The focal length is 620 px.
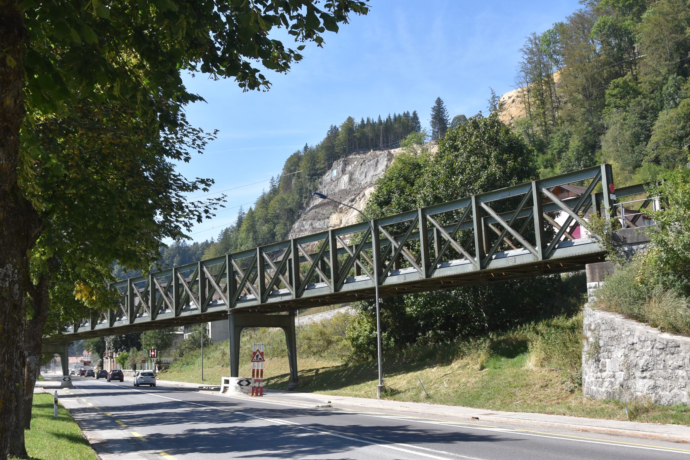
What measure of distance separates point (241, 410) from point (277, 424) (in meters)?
5.94

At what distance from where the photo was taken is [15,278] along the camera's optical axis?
5234mm

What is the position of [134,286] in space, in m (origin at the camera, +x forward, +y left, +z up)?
(45.08, 15.41, -4.17)

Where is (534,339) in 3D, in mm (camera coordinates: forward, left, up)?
(23675, -7318, -4230)

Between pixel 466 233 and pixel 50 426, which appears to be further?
pixel 466 233

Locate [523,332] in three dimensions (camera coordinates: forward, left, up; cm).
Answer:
(2544, -740, -424)

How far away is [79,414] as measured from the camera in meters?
23.9

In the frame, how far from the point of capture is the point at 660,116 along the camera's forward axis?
71577 mm

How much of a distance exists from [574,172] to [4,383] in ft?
61.3

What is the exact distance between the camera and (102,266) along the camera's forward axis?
1332cm

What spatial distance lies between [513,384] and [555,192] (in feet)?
125

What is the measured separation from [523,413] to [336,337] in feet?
91.6

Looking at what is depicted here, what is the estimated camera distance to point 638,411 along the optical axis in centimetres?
1518

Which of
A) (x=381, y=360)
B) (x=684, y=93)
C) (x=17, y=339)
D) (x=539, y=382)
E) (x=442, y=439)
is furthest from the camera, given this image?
(x=684, y=93)

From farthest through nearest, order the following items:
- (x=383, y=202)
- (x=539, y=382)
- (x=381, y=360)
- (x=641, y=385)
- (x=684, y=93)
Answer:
(x=684, y=93) → (x=383, y=202) → (x=381, y=360) → (x=539, y=382) → (x=641, y=385)

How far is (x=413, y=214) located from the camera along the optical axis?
26805mm

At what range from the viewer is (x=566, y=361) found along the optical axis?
20626mm

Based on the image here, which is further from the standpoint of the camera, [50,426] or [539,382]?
[539,382]

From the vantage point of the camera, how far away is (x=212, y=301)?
3986cm

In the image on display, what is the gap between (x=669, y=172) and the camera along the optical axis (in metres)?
17.7

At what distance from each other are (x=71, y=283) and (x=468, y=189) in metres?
20.6

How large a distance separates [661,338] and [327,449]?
29.3 feet

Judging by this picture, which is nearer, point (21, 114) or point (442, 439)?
point (21, 114)
